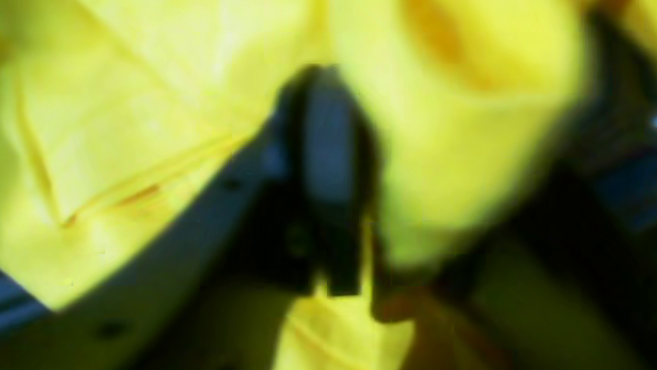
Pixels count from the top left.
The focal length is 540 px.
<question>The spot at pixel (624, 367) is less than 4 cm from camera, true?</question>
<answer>no</answer>
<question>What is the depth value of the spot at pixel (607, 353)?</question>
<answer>roughly 5.6 cm</answer>
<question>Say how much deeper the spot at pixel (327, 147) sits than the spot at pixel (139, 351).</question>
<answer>roughly 2.8 cm</answer>
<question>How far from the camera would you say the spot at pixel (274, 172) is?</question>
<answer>roughly 8.6 cm</answer>
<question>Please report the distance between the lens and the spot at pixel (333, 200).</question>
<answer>roughly 8.6 cm</answer>
